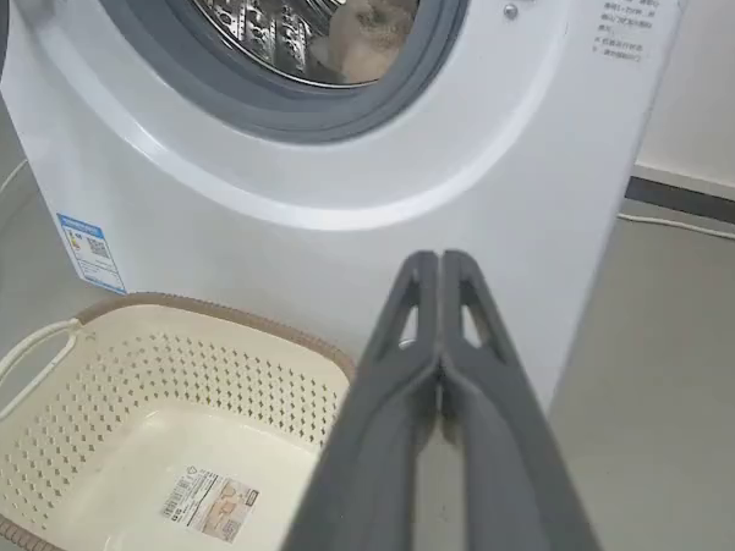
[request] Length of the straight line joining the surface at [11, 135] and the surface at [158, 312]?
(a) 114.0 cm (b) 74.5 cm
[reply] (b) 74.5 cm
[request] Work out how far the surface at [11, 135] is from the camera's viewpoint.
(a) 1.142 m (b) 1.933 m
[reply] (a) 1.142 m
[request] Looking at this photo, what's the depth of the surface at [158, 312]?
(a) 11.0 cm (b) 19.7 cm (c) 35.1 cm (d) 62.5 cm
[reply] (d) 62.5 cm
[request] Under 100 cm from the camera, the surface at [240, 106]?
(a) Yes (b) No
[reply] (a) Yes
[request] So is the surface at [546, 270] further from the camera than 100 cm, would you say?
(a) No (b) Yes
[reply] (a) No
